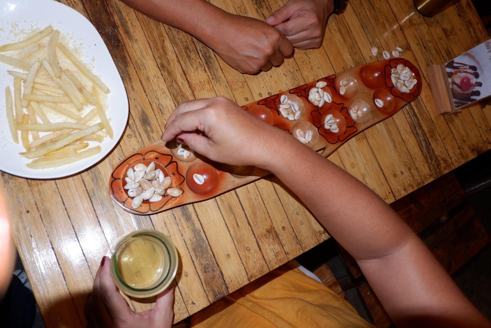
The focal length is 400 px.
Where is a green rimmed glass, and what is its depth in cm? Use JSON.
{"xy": [143, 263], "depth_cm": 50.5}
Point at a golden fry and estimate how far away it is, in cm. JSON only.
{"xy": [62, 142], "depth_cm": 49.5}
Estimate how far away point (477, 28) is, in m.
0.757
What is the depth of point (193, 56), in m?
0.597
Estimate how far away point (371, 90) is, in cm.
64.1
